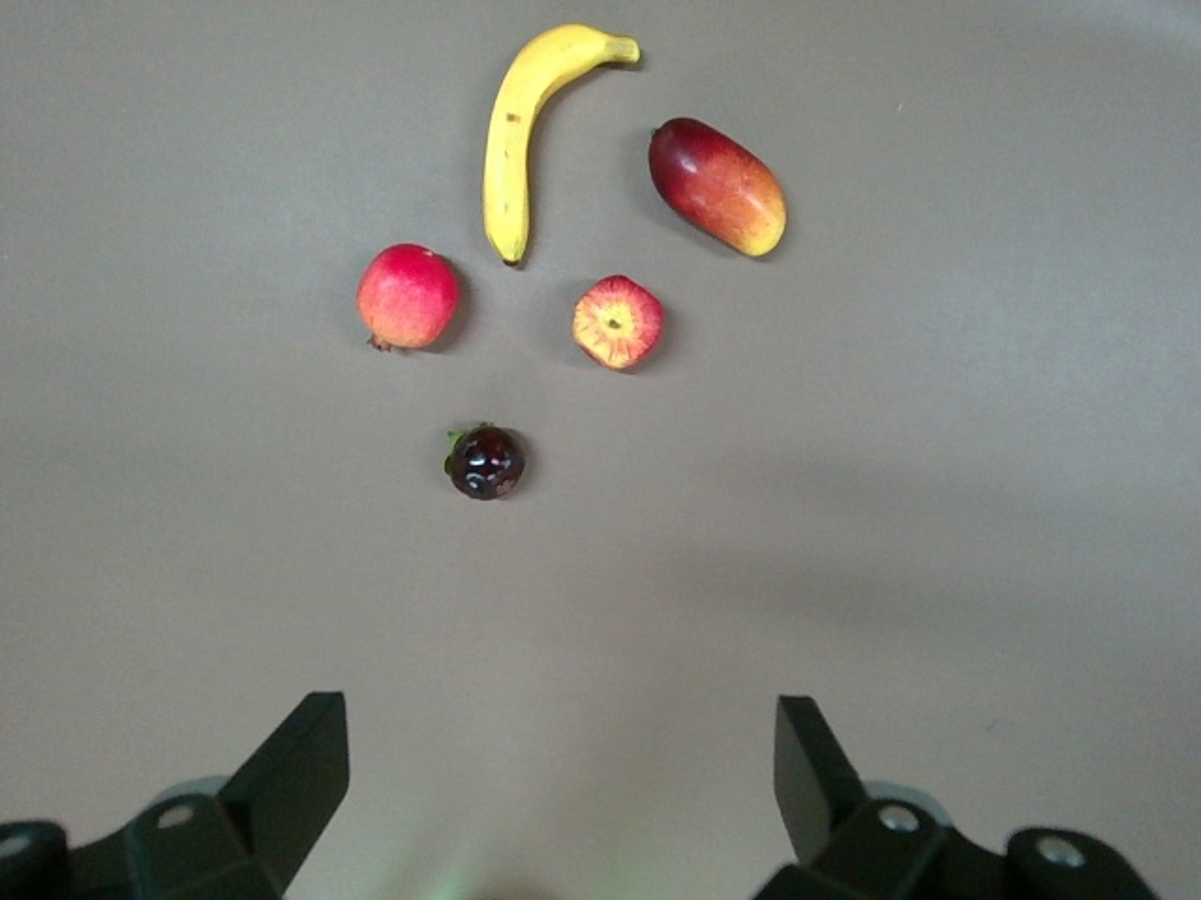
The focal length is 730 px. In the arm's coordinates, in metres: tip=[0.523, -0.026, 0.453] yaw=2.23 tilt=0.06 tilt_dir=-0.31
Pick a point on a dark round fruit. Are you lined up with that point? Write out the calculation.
Dark round fruit: pixel (486, 458)
Spot straight below the gripper: (622, 464)
Offset right in the image ≈ -0.106 m
Offset up in the image ≈ 0.012 m
Image right, in the arm's axes = (cos(yaw), sin(yaw)) = (cos(2.23), sin(2.23)) = (-0.612, 0.790)
Image up, in the arm's axes = (-sin(yaw), cos(yaw)) = (-0.790, -0.612)
Move = offset right * image right + offset up * image up = -0.106 * (-0.612, 0.790) + 0.012 * (-0.790, -0.612) = (0.055, -0.091) m
Target = tip + move = (0.523, -0.026) + (0.055, -0.091) = (0.578, -0.117) m
Length of the move = sqrt(0.055^2 + (-0.091)^2) = 0.106 m
Lined up (within 0.02 m)? 0.106 >= 0.02, so no
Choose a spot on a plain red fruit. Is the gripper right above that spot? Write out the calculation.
Plain red fruit: pixel (410, 297)
Spot straight below the gripper: (622, 464)
Offset right in the image ≈ -0.154 m
Offset up in the image ≈ 0.137 m
Image right, in the arm's axes = (cos(yaw), sin(yaw)) = (cos(2.23), sin(2.23)) = (-0.612, 0.790)
Image up, in the arm's axes = (-sin(yaw), cos(yaw)) = (-0.790, -0.612)
Move = offset right * image right + offset up * image up = -0.154 * (-0.612, 0.790) + 0.137 * (-0.790, -0.612) = (-0.014, -0.206) m
Target = tip + move = (0.523, -0.026) + (-0.014, -0.206) = (0.509, -0.232) m
Length of the move = sqrt((-0.014)^2 + (-0.206)^2) = 0.206 m
Lined up (within 0.02 m)? 0.206 >= 0.02, so no
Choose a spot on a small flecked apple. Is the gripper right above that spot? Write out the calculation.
Small flecked apple: pixel (618, 319)
Spot straight below the gripper: (622, 464)
Offset right in the image ≈ 0.001 m
Offset up in the image ≈ 0.117 m
Image right, in the arm's axes = (cos(yaw), sin(yaw)) = (cos(2.23), sin(2.23)) = (-0.612, 0.790)
Image up, in the arm's axes = (-sin(yaw), cos(yaw)) = (-0.790, -0.612)
Move = offset right * image right + offset up * image up = 0.001 * (-0.612, 0.790) + 0.117 * (-0.790, -0.612) = (-0.093, -0.071) m
Target = tip + move = (0.523, -0.026) + (-0.093, -0.071) = (0.430, -0.097) m
Length of the move = sqrt((-0.093)^2 + (-0.071)^2) = 0.117 m
Lined up (within 0.02 m)? 0.117 >= 0.02, so no
